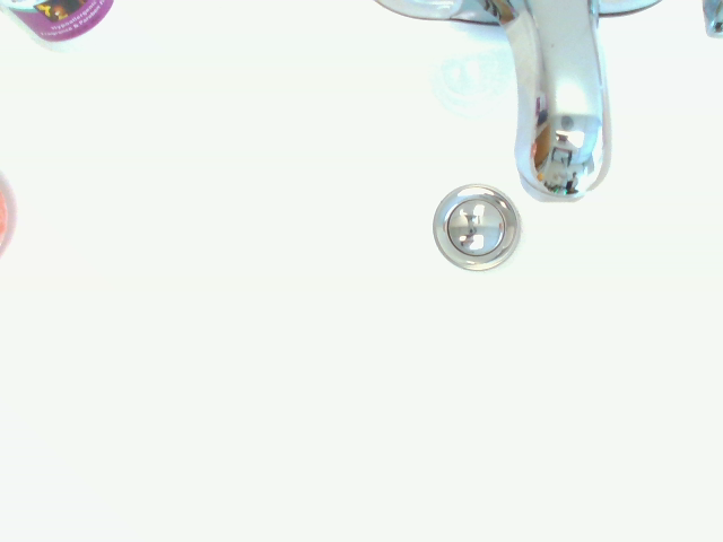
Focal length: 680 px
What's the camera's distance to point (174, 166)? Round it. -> 50 cm
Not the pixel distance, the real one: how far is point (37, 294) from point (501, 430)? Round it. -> 34 cm
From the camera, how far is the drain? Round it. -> 48 cm
